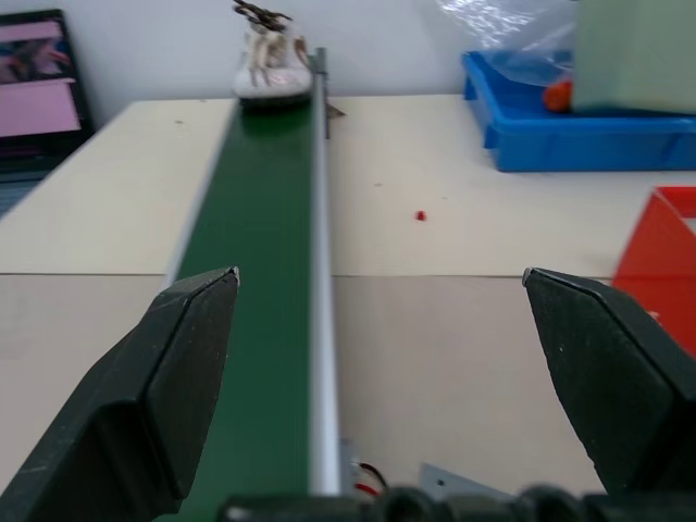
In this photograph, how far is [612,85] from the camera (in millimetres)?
394

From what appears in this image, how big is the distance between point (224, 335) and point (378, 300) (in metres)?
0.23

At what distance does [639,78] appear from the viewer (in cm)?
38.5

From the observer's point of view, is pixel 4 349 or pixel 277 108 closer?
pixel 4 349

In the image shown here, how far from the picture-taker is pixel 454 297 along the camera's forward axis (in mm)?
315

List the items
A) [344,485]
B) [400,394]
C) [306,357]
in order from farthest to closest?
[400,394] → [306,357] → [344,485]

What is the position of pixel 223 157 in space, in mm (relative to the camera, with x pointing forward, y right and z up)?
(356, -104, 88)

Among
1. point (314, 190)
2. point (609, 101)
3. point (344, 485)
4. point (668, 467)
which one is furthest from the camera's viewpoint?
point (609, 101)

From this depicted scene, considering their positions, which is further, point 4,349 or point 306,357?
point 4,349

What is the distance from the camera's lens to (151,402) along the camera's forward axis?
2.35 inches

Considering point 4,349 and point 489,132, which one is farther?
point 489,132

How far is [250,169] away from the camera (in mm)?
337

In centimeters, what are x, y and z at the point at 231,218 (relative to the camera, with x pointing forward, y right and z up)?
(28.4, -7.8, 2.9)

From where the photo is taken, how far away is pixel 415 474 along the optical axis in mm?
215

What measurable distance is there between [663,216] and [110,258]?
1.343 ft

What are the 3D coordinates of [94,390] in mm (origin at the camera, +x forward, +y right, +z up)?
(62, -37, -19)

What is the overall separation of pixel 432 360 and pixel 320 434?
0.12m

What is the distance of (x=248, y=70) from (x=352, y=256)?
230mm

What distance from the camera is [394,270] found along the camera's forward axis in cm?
34.0

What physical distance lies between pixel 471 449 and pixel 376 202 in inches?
9.94

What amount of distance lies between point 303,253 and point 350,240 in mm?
126

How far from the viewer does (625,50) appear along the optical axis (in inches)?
14.92

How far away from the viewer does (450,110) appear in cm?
56.9
